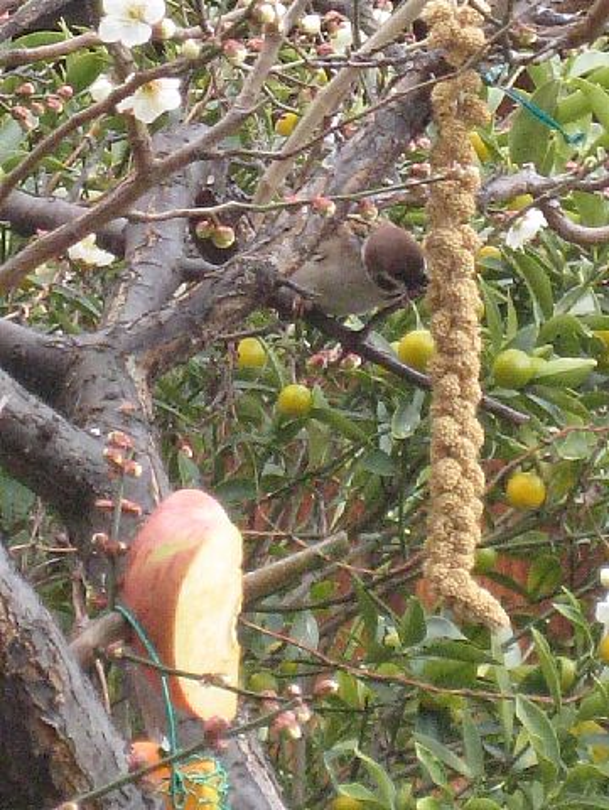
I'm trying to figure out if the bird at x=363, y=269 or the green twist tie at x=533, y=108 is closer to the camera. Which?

the green twist tie

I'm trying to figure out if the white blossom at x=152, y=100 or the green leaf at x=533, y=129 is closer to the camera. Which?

the white blossom

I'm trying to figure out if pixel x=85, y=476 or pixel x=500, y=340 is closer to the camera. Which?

pixel x=85, y=476

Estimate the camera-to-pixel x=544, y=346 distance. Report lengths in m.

approx. 1.098 meters

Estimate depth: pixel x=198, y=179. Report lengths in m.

approx. 1.102 meters

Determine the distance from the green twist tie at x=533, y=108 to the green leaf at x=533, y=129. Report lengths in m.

approx. 0.048 meters

